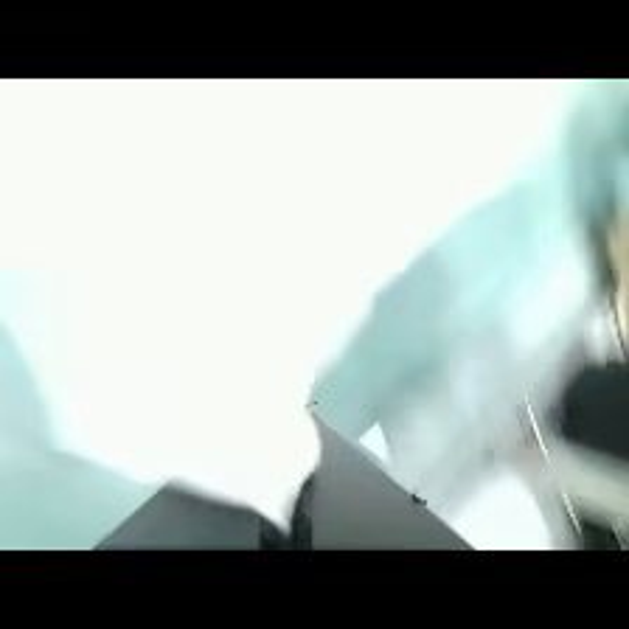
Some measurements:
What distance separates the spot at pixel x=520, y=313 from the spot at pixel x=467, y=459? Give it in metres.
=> 0.132 metres
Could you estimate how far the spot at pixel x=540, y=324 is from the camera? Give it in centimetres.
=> 55.4 centimetres
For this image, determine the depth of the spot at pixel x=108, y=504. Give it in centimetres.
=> 33.2 centimetres
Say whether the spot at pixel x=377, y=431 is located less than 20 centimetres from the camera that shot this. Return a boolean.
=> false
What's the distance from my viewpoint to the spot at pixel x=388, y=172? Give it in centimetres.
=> 46.6 centimetres
